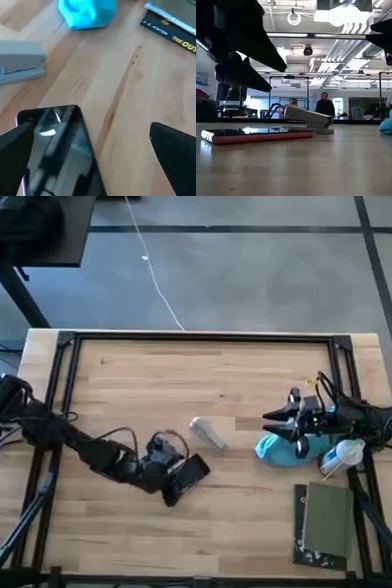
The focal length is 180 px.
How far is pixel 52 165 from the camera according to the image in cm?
16.3

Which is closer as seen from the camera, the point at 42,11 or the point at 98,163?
the point at 98,163

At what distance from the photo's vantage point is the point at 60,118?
190mm

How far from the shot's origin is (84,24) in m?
0.284

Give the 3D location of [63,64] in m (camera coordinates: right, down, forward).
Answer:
(-0.048, -0.047, 0.244)

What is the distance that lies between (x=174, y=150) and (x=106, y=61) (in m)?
0.204

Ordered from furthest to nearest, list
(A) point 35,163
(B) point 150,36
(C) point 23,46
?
(B) point 150,36, (C) point 23,46, (A) point 35,163

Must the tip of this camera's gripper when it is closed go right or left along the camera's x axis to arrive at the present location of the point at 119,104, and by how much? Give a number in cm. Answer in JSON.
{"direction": "right", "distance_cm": 3.2}

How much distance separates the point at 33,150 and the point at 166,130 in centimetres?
12.3

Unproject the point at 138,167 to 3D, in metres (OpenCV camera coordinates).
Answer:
(0.043, 0.075, 0.195)

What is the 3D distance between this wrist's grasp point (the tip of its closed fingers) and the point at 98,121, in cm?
10.1

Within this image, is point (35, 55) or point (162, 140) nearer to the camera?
point (162, 140)

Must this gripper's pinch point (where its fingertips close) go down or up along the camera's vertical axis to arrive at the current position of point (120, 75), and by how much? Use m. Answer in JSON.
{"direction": "up", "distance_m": 0.053}

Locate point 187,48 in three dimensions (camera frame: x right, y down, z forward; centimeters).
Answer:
(16.6, -9.3, 35.4)

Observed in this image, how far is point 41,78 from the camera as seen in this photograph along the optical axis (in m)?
0.218

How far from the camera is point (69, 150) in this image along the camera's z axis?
17.6 cm

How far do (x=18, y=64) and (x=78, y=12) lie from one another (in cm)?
14.6

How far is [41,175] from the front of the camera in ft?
0.509

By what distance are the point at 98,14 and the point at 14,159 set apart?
0.267 m

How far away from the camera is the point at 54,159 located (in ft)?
0.545

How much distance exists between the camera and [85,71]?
0.249 meters

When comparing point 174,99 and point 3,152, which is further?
point 174,99

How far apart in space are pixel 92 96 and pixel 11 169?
0.161 metres

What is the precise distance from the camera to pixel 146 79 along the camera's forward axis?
27.9 cm

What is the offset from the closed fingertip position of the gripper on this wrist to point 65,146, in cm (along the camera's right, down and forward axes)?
(-2.8, 2.9, 6.7)

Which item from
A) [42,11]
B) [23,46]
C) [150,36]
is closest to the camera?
[23,46]
